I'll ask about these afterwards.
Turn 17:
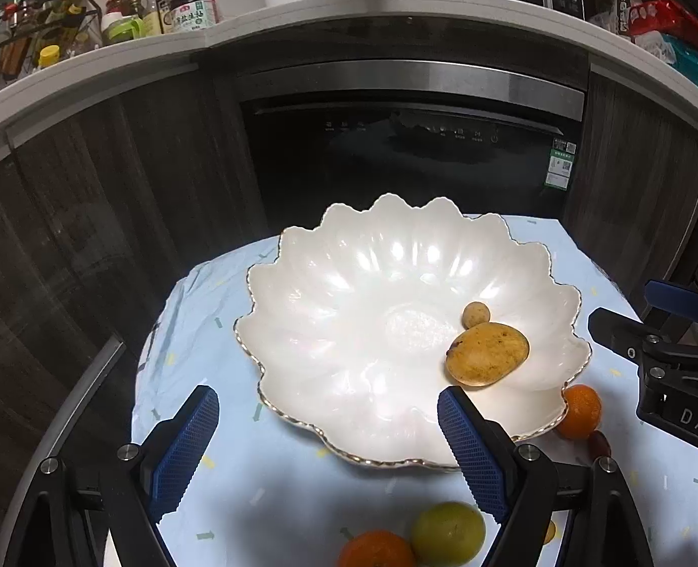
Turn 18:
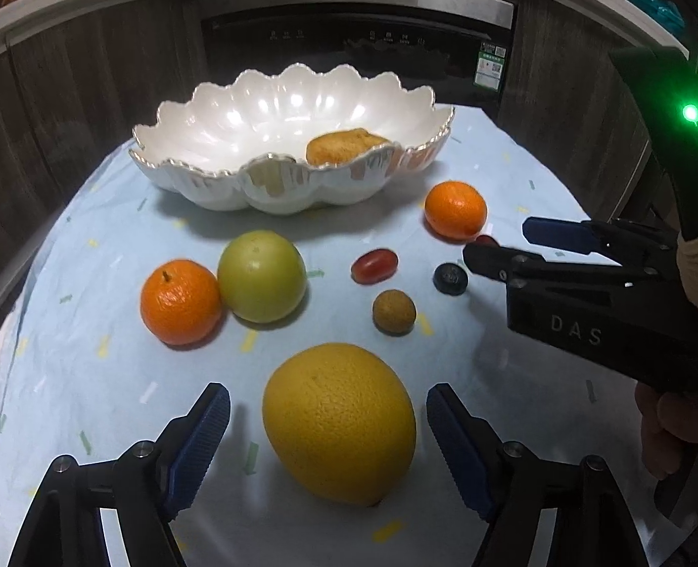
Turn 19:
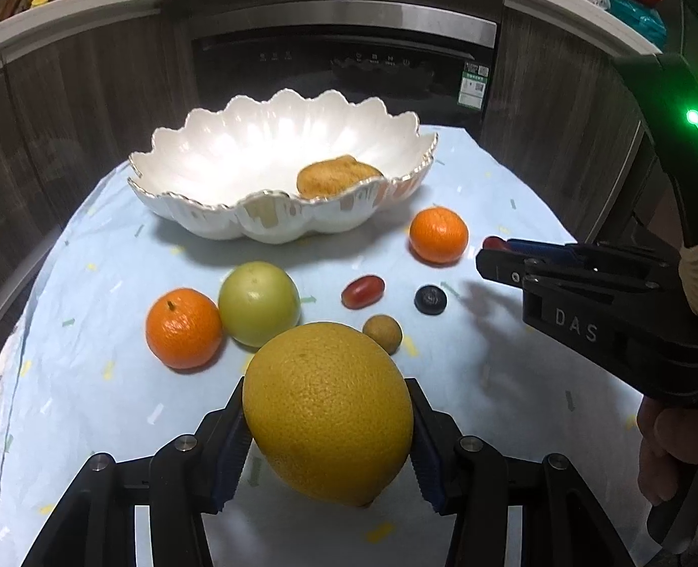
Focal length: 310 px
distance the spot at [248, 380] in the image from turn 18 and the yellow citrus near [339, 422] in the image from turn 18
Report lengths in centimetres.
The spot at [248, 380] in the image from turn 18 and the yellow citrus near [339, 422] in the image from turn 18 are 7.4 cm apart.
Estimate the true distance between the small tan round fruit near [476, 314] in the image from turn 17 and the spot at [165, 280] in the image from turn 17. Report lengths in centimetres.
The distance separating the small tan round fruit near [476, 314] in the image from turn 17 and the spot at [165, 280] in the image from turn 17 is roughly 46.4 cm.
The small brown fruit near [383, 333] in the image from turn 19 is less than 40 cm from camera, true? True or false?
True
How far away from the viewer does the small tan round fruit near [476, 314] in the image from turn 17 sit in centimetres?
The distance from the camera to the small tan round fruit near [476, 314] in the image from turn 17 is 25.9 cm.
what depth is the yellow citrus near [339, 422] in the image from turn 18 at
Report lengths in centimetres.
The z-distance from the camera to the yellow citrus near [339, 422] in the image from turn 18 is 8.4 cm.
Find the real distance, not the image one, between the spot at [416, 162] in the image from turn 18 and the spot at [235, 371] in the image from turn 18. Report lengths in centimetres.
The vector from the spot at [416, 162] in the image from turn 18 to the spot at [235, 371] in the image from turn 18 has a length of 17.3 cm.
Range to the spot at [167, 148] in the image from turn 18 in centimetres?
Relative to the camera, the spot at [167, 148] in the image from turn 18 sits at a depth of 23.1 cm.
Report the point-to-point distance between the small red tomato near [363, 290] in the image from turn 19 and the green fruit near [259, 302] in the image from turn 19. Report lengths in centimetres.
The distance from the small red tomato near [363, 290] in the image from turn 19 to the green fruit near [259, 302] in the image from turn 19 is 6.9 cm.
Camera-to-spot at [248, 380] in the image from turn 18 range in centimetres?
From where the picture was taken, the spot at [248, 380] in the image from turn 18 is about 14.0 cm away.
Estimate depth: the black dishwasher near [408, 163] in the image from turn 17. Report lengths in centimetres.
The black dishwasher near [408, 163] in the image from turn 17 lies at roughly 48.9 cm from the camera.
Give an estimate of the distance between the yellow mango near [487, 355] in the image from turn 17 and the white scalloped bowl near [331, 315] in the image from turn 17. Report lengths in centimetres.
The Euclidean distance from the yellow mango near [487, 355] in the image from turn 17 to the white scalloped bowl near [331, 315] in the image from turn 17 measures 14.6 cm.
